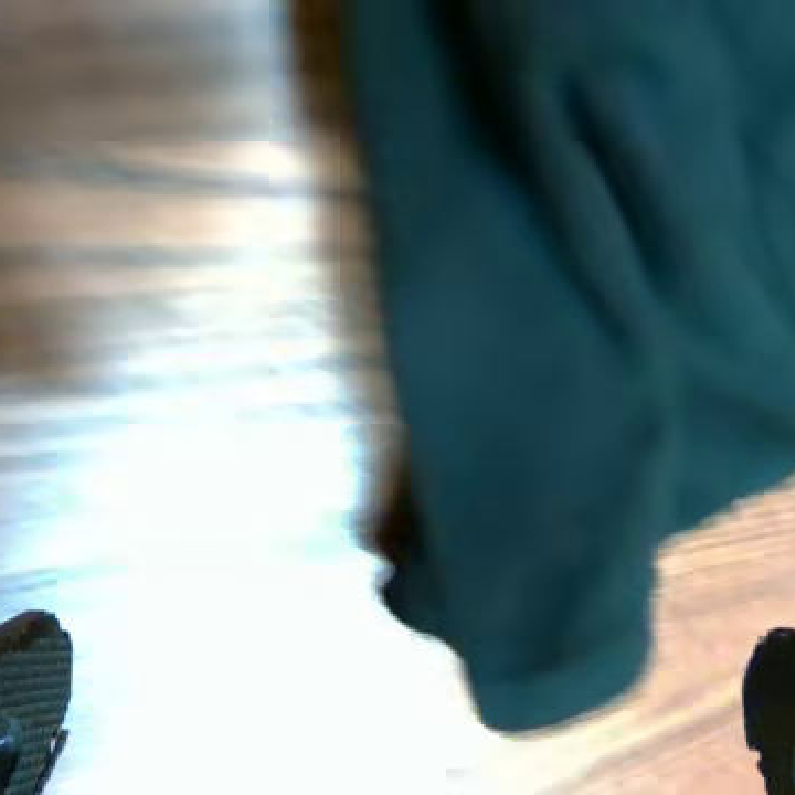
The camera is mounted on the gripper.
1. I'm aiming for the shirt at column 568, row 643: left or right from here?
right
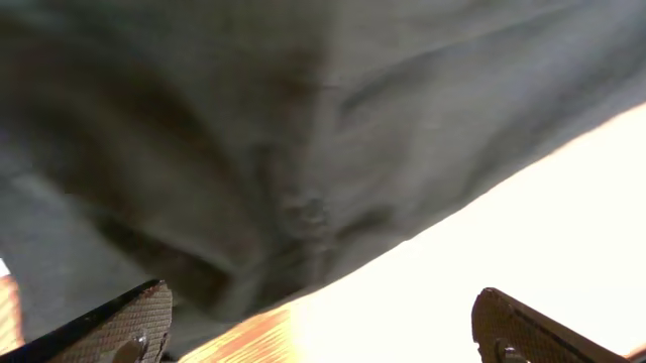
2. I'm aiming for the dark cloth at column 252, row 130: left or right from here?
left
